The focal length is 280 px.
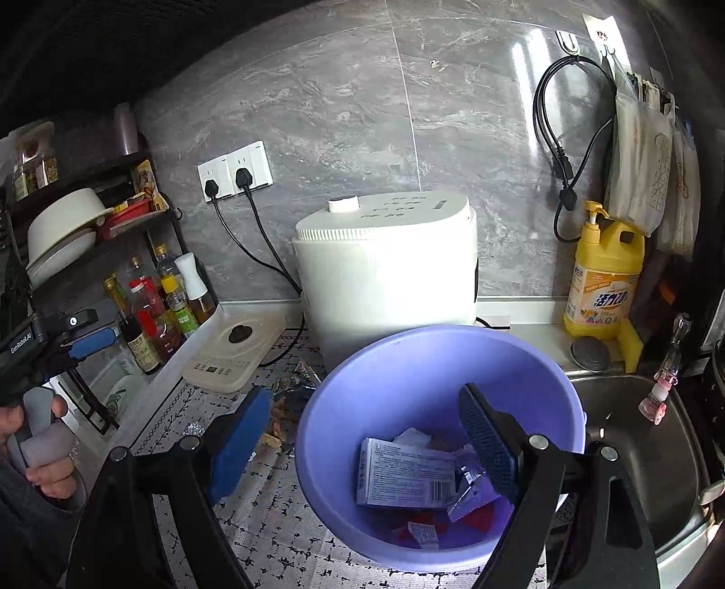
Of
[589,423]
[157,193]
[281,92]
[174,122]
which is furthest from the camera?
[157,193]

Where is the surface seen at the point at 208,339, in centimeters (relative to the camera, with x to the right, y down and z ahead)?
(-36.8, 6.8, 59.1)

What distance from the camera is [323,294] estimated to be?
11.47 inches

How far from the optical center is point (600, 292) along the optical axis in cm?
33.1

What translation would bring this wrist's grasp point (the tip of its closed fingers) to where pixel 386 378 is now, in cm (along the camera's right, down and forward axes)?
(2.1, 2.5, 11.9)

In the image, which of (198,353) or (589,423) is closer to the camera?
(589,423)

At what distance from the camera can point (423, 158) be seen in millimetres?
381

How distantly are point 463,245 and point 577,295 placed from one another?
0.963ft

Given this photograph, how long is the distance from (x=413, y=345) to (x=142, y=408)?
0.52m

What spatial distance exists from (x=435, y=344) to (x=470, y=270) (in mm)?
88

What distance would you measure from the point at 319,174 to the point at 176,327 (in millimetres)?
459

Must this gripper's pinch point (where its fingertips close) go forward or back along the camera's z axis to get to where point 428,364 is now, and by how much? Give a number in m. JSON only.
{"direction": "forward", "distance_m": 0.120}

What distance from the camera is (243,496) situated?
0.887ft

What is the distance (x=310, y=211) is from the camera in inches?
18.64

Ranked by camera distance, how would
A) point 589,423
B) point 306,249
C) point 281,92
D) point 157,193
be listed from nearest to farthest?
point 306,249, point 589,423, point 281,92, point 157,193

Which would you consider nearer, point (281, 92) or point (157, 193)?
point (281, 92)

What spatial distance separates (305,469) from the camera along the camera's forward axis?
0.488 feet

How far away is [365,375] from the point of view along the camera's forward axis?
0.775 ft

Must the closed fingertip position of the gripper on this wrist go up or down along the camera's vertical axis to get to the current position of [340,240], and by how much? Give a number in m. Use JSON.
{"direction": "up", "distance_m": 0.099}

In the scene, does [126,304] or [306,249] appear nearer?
[306,249]

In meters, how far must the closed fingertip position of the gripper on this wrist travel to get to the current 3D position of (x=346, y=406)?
0.11

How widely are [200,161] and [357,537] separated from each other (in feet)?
2.12

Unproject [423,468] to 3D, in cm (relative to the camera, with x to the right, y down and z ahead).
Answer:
(5.9, 15.2, 23.3)

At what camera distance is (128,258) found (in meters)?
0.53

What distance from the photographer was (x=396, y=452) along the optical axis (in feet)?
0.77

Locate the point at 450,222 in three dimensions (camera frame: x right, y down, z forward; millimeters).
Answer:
(77, -77, 227)

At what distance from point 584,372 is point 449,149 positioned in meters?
0.41
